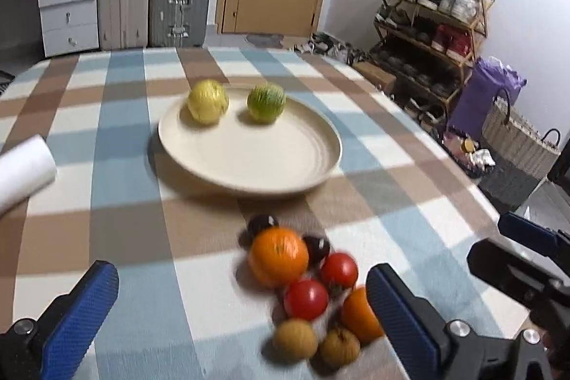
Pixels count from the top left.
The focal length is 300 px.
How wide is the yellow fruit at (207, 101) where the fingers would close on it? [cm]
4.8 cm.
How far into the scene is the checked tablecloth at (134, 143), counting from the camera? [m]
0.314 m.
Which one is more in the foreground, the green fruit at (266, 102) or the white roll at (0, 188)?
The white roll.
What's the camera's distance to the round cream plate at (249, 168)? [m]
0.304 m.
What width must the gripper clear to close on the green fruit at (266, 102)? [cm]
4.8 cm.
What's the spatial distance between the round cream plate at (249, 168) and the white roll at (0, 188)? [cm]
24.6 cm.
